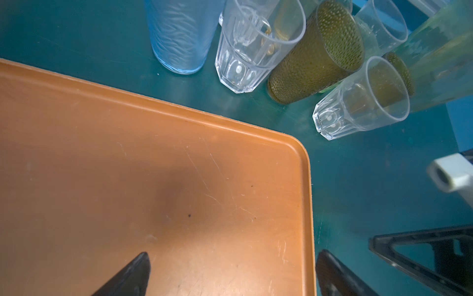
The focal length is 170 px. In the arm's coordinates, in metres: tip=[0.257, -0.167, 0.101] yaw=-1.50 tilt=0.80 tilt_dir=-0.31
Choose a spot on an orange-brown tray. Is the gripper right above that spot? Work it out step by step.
Orange-brown tray: pixel (128, 174)
Spot straight below the gripper: (202, 237)
Gap right in the picture ≈ -0.074 m
Gap up in the picture ≈ 0.057 m
Picture right, in the arm's axes = (cos(yaw), sin(yaw)) = (cos(-1.50), sin(-1.50)) = (0.071, -0.997)
Picture up, in the arm's axes = (-sin(yaw), cos(yaw)) = (0.997, 0.071)
Move = gap right × picture right + gap up × picture up = -0.074 × (0.071, -0.997) + 0.057 × (0.997, 0.071) = (0.052, 0.078) m
Goal = tip + move = (0.257, -0.167) + (0.052, 0.078) = (0.309, -0.089) m
Length of the move = √(0.052² + 0.078²) = 0.094 m
Lined up (within 0.02 m)? 0.094 ≥ 0.02, so no
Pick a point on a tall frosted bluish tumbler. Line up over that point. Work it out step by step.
Tall frosted bluish tumbler: pixel (183, 22)
Spot straight below the gripper: (202, 237)
Gap right in the picture ≈ -0.037 m
Gap up in the picture ≈ 0.171 m
Picture right, in the arm's axes = (cos(yaw), sin(yaw)) = (cos(-1.50), sin(-1.50)) = (0.071, -0.997)
Picture up, in the arm's axes = (-sin(yaw), cos(yaw)) = (0.997, 0.071)
Move = gap right × picture right + gap up × picture up = -0.037 × (0.071, -0.997) + 0.171 × (0.997, 0.071) = (0.168, 0.049) m
Goal = tip + move = (0.257, -0.167) + (0.168, 0.049) = (0.425, -0.118) m
Length of the move = √(0.168² + 0.049²) = 0.175 m
Lined up before the move (within 0.02 m)? 0.175 ≥ 0.02, so no
